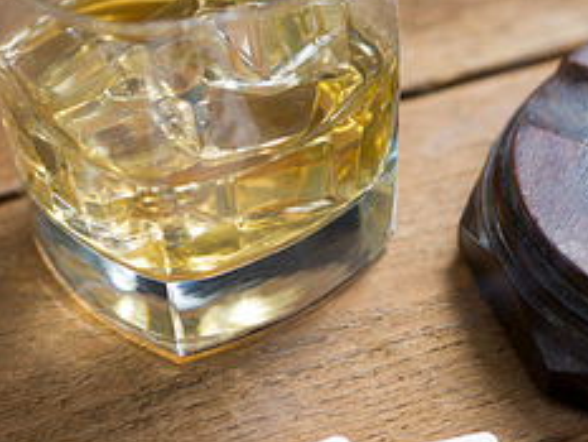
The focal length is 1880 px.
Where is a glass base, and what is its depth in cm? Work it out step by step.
Pixel: (228, 289)
Endpoints: (82, 299), (379, 253)
Size in pixels = sqrt((379 - 82)^2 + (299 - 253)^2) = 301 px
Actual size: about 7.0 cm
Distance from the camera = focal length * actual size / size in pixels = 1880 * 7.0 / 301 = 43.7 cm
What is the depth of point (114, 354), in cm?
43.6
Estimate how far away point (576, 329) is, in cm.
41.2
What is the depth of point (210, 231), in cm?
41.3
